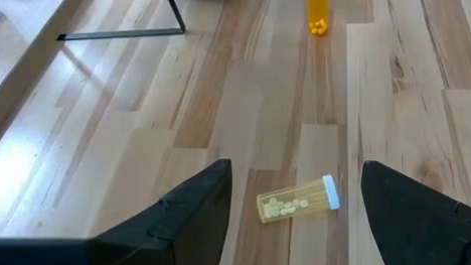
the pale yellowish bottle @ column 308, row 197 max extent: 3 inches
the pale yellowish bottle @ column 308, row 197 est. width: 1 inch
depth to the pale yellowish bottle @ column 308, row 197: 11 inches
